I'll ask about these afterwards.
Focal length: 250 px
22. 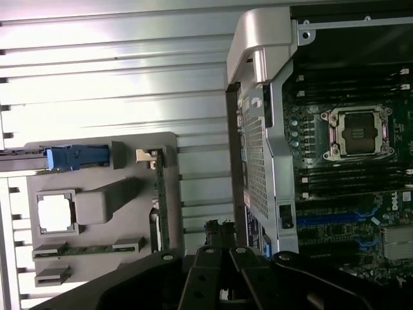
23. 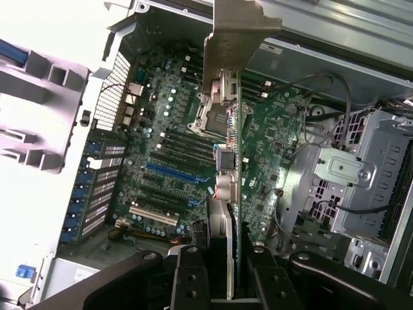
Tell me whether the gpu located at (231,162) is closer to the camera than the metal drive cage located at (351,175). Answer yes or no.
Yes
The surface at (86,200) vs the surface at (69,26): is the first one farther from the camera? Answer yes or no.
No
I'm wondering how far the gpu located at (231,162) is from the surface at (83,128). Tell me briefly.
Somewhere around 23.6 centimetres.
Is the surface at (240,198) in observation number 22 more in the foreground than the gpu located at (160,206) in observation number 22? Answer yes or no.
No
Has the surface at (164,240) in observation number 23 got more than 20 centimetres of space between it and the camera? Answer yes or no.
Yes
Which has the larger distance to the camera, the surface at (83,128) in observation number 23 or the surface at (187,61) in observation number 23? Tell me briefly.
Probably the surface at (187,61) in observation number 23.
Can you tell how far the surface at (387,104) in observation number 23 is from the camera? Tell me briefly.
Roughly 38.0 centimetres.
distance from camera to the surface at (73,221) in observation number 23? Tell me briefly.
Approximately 33.9 centimetres.
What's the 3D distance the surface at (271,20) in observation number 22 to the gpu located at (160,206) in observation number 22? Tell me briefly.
Somewhere around 21.9 centimetres.
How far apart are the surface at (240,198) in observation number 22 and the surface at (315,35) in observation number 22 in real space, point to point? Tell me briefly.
My estimate is 22.3 centimetres.
